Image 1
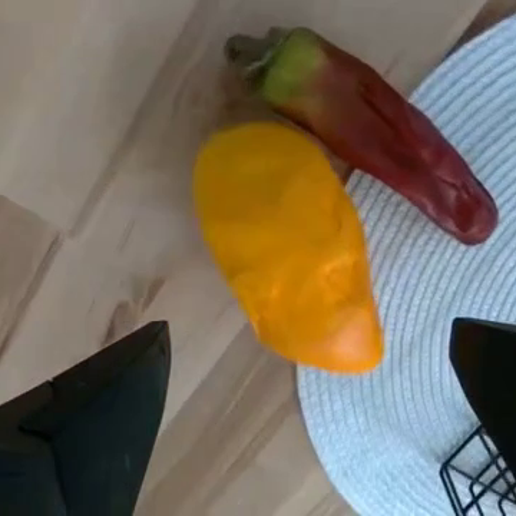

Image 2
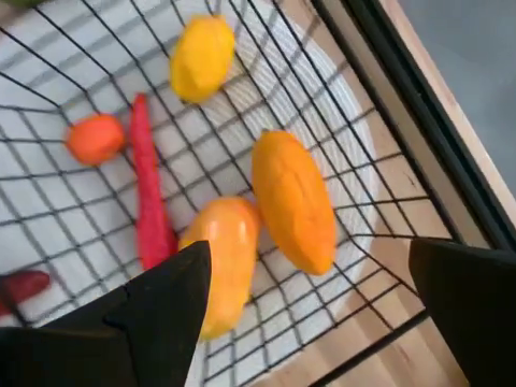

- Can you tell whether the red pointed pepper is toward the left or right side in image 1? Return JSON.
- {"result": "right"}
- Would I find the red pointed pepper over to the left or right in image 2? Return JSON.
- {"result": "left"}
